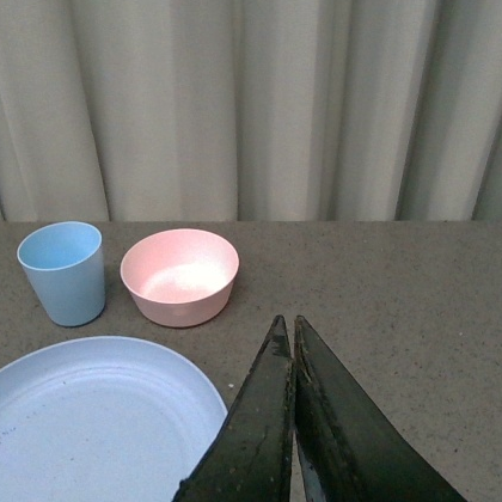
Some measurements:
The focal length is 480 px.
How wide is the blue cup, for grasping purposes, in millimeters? 66 millimeters
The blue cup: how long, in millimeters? 101 millimeters
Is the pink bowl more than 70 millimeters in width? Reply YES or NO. YES
